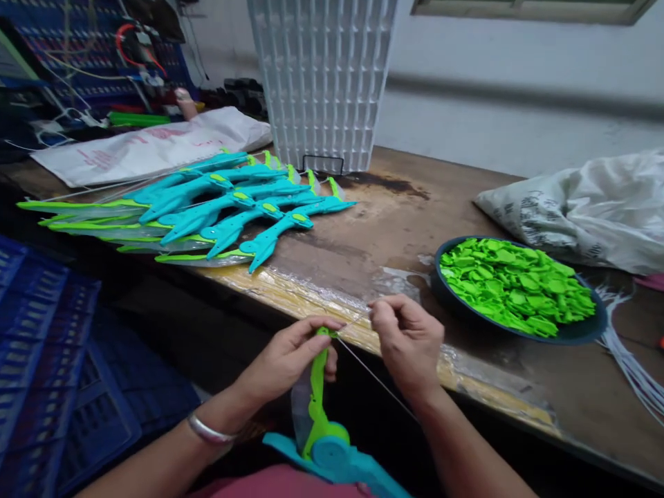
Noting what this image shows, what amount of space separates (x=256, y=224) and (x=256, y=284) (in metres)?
0.258

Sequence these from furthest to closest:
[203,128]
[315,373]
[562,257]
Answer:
[203,128] > [562,257] > [315,373]

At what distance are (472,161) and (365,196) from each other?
1.815 m

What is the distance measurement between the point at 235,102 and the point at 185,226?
2449 mm

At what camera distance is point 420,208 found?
29.15 inches

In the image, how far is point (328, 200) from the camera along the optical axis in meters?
0.659

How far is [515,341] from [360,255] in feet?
1.215

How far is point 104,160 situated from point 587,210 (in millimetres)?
1450

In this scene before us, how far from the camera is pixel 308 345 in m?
0.256

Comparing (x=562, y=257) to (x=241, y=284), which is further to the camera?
(x=562, y=257)

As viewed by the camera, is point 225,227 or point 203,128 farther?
point 203,128

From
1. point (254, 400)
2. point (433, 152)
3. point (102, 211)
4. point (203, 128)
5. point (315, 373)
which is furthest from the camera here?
point (433, 152)

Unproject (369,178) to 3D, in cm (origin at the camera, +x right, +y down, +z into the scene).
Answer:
(14.6, -37.0, 87.1)

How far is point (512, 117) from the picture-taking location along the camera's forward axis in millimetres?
1535

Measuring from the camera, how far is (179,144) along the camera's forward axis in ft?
2.651

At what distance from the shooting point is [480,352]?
15.95 inches

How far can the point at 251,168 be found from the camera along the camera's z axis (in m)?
0.611

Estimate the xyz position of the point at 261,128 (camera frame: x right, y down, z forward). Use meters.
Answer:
(-0.307, -0.692, 0.942)

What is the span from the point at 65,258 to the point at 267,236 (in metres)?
1.287

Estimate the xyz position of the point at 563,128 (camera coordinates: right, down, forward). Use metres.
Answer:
(1.548, -1.067, 1.520)

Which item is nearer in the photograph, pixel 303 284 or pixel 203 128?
pixel 303 284

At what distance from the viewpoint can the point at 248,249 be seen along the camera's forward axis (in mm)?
483

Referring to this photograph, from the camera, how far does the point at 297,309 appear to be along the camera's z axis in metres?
0.416
